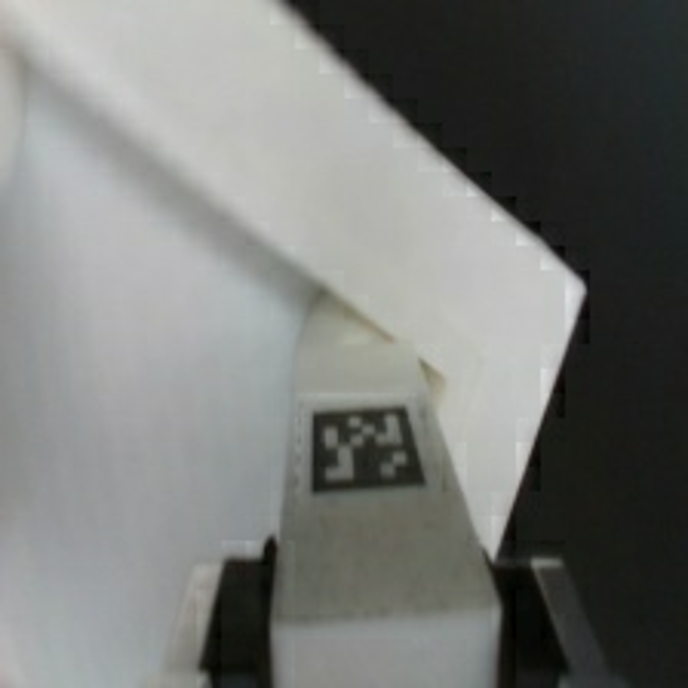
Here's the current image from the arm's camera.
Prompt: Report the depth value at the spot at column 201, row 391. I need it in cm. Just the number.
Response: 15.3

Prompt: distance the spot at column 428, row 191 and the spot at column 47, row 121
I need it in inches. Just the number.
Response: 4.1

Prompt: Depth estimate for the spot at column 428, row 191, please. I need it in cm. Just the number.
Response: 12.0

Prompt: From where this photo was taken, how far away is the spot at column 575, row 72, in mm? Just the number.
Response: 144

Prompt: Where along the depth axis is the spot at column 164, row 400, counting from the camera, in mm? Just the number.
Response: 153

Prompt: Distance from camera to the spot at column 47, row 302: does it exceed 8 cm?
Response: yes

